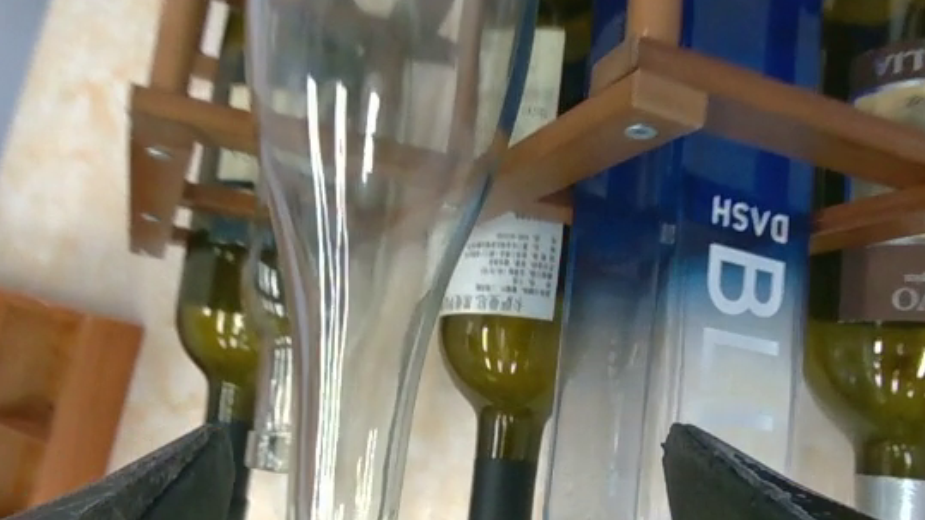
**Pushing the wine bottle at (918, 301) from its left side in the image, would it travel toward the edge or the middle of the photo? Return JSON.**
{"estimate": "the edge"}

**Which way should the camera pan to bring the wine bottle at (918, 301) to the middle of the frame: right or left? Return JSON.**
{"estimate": "right"}

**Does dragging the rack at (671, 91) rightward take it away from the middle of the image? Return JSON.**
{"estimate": "yes"}

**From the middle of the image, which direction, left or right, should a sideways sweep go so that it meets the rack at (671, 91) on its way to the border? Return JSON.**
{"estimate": "right"}

